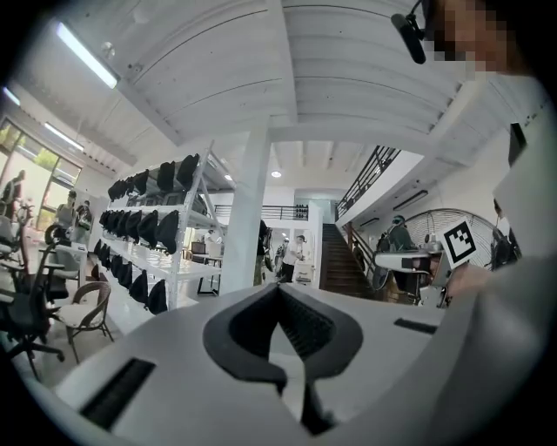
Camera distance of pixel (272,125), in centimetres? It's 133.1 centimetres away.
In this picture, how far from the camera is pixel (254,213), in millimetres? Depth: 1134 millimetres.
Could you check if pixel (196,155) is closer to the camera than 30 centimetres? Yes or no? No.
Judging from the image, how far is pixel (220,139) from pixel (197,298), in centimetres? 256.4 centimetres
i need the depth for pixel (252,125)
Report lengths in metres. Approximately 1.356 metres.
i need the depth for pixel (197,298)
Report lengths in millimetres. It's roughly 1888 millimetres from the lens.
